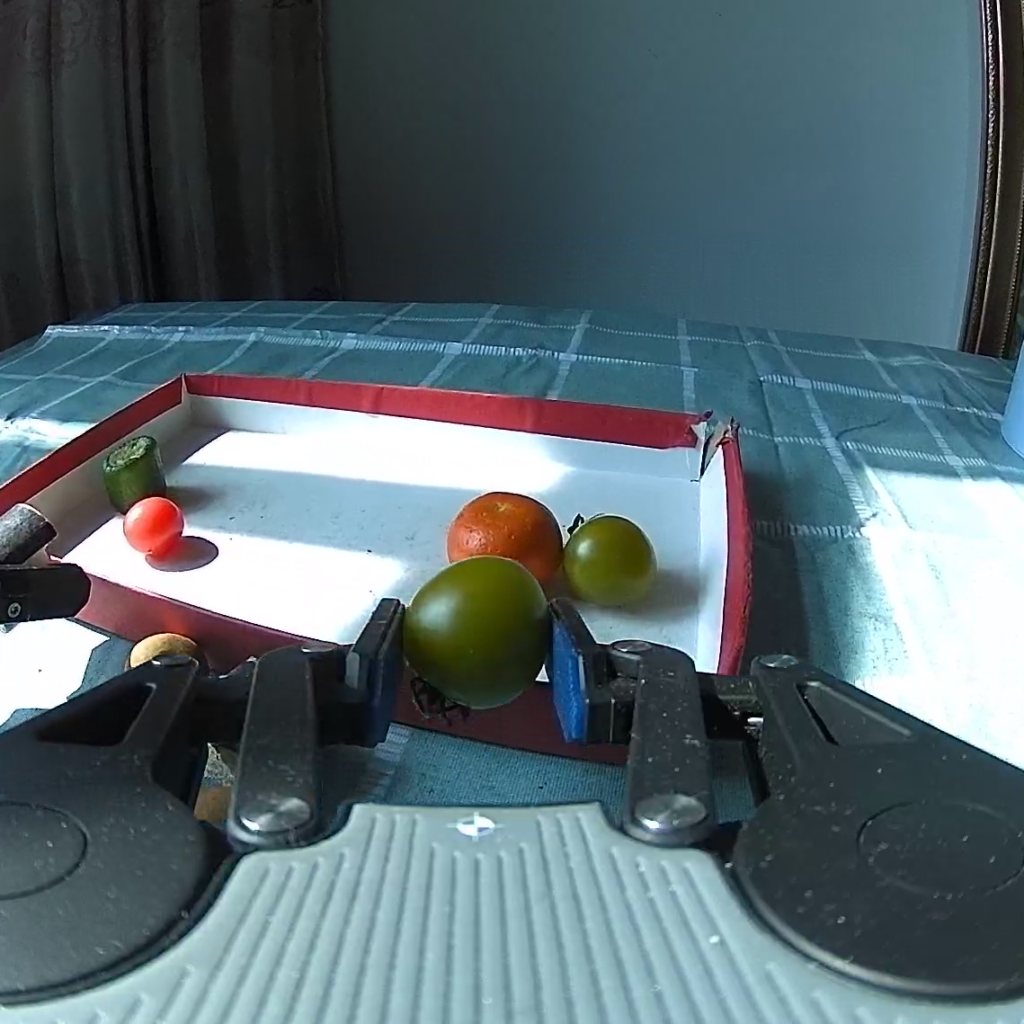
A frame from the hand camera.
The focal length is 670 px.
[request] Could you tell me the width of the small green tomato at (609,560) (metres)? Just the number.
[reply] 0.036
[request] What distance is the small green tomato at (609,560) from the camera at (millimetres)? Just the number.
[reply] 241
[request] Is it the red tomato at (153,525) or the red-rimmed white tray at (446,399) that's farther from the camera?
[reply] red-rimmed white tray
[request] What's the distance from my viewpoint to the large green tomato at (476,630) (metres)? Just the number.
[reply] 0.128
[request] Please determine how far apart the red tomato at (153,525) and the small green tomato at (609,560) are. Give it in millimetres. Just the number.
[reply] 193
